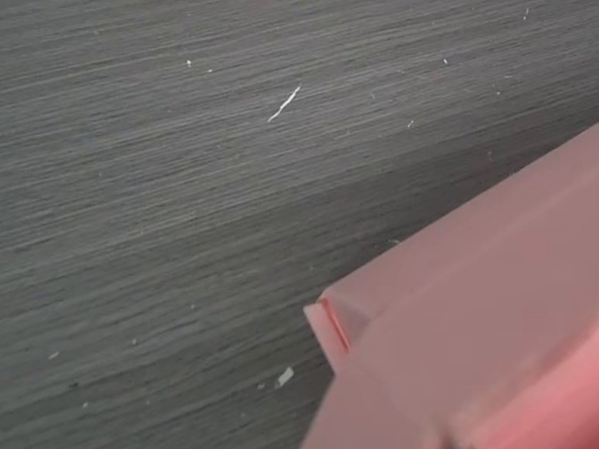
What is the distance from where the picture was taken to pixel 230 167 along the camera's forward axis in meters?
0.242

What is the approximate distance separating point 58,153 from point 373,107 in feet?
0.463

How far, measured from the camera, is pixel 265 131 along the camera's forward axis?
0.816 feet

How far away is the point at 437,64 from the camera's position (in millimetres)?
252

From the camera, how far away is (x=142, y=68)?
10.88 inches

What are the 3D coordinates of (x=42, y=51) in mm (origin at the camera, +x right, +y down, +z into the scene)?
(-126, -85, 290)

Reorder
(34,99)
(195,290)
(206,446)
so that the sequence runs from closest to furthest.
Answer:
(206,446) → (195,290) → (34,99)

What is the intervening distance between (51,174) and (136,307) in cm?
7.5

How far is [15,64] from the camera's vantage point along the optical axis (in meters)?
0.289

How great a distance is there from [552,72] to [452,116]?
60mm

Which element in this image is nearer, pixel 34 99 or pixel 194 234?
pixel 194 234

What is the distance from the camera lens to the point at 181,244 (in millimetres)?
230

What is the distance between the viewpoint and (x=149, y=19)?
0.292 metres

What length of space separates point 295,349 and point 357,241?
0.045 metres

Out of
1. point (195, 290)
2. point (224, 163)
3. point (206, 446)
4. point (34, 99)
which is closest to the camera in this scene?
point (206, 446)

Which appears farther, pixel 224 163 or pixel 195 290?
pixel 224 163

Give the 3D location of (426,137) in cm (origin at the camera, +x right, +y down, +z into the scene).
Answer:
(6.0, -3.8, 23.3)

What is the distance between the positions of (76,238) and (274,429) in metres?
0.109

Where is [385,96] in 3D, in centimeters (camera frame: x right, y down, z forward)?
(4.3, -5.9, 24.7)

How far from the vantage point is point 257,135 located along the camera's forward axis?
0.248 meters

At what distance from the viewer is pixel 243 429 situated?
19.6cm

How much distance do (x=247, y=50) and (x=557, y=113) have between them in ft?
0.523
